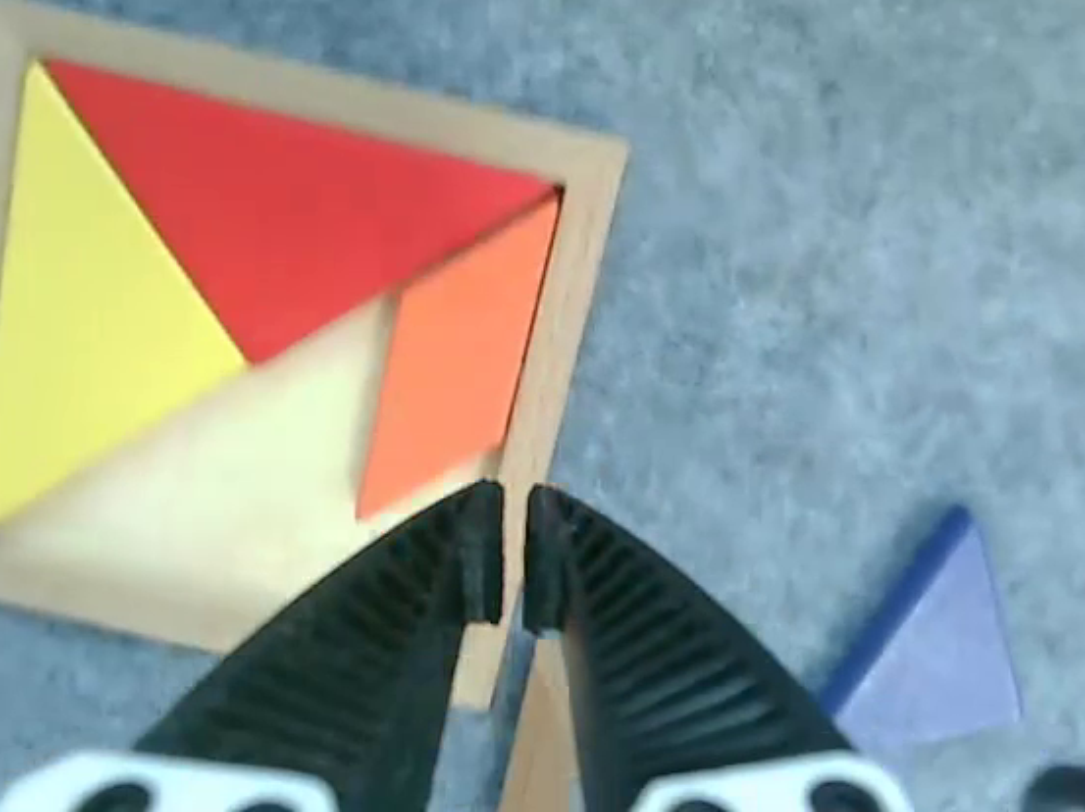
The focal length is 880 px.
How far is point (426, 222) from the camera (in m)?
0.165
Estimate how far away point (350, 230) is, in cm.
16.6
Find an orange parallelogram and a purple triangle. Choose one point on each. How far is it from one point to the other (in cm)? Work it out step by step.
Orange parallelogram: at (456, 359), depth ≈ 17.0 cm
Purple triangle: at (930, 658), depth ≈ 18.4 cm
Gap in the image plane ≈ 11.5 cm
Depth gap = 18.4 − 17.0 = 1.4 cm
Straight-line distance = √(gap in the image plane² + depth gap²) = √(11.5² + 1.4²) = 11.6 cm
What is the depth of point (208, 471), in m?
0.182
